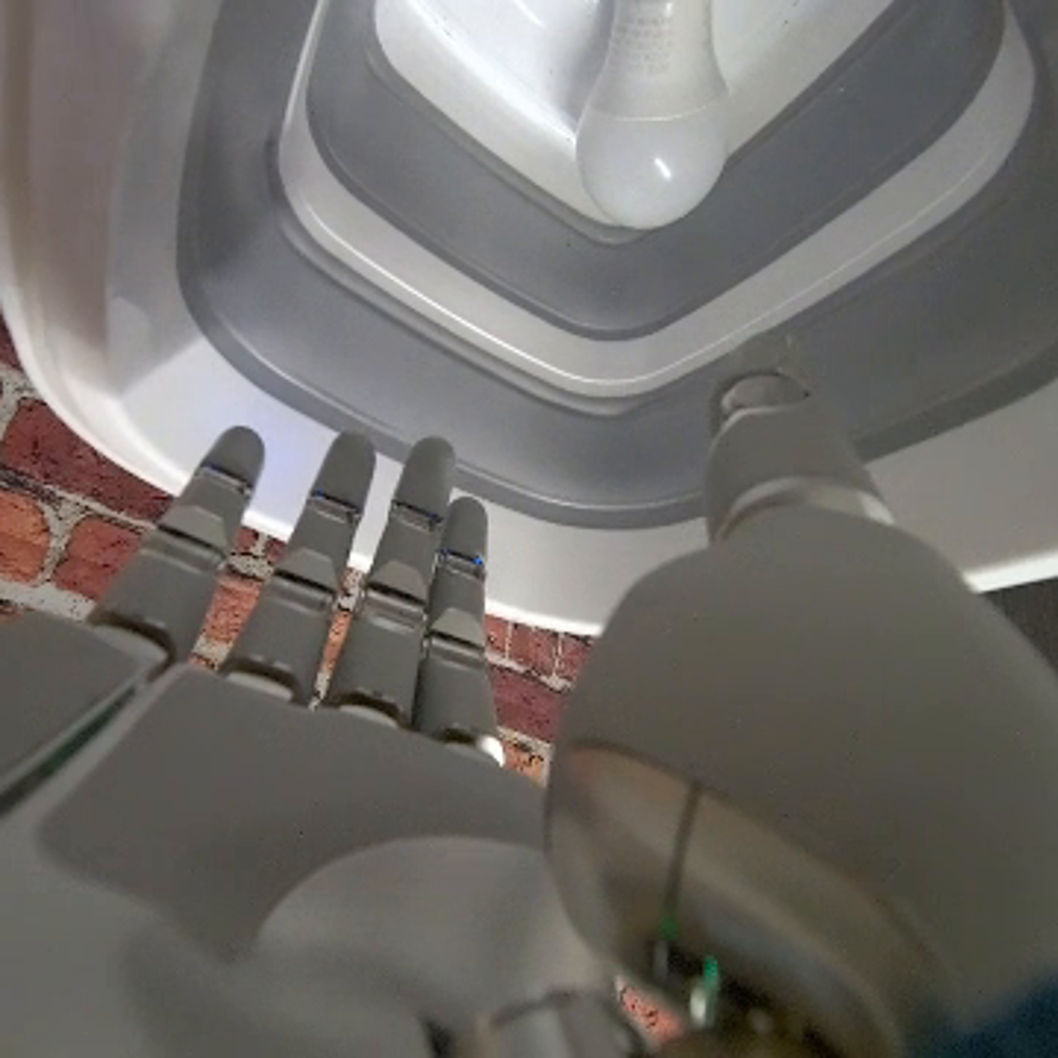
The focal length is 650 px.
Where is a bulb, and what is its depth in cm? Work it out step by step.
Location: (653, 142)
Opposite edges: (583, 114), (721, 114)
Apparent span = 721 - 583 = 138 px
True span ≈ 4.9 cm
Distance from the camera = focal length × true span / apparent span = 650 × 4.9 / 138 = 23.1 cm
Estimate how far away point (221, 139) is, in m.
0.162
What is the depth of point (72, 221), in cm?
12.6
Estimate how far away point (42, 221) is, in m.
0.124
